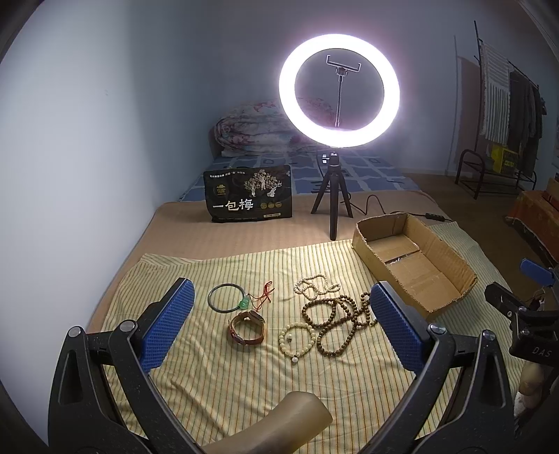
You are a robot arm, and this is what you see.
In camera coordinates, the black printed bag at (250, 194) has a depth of 57.3 cm.
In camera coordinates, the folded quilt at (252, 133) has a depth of 116.9 cm.
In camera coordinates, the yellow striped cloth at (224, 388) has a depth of 23.2 cm.
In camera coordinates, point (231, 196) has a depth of 57.2 cm.
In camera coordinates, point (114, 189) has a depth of 43.8 cm.
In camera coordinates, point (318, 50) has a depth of 32.0 cm.
